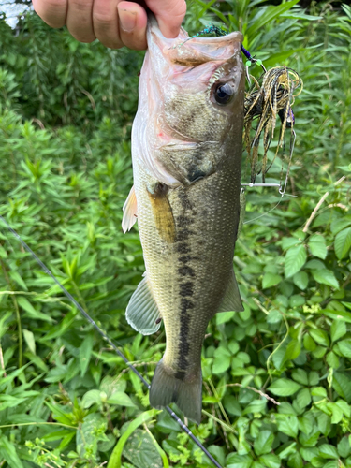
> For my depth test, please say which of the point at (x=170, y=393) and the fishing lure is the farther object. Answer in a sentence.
The point at (x=170, y=393) is the more distant one.
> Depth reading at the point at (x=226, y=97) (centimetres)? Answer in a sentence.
I'd estimate 22.6cm.
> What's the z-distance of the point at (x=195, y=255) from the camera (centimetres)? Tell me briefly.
Estimated at 25.2cm.
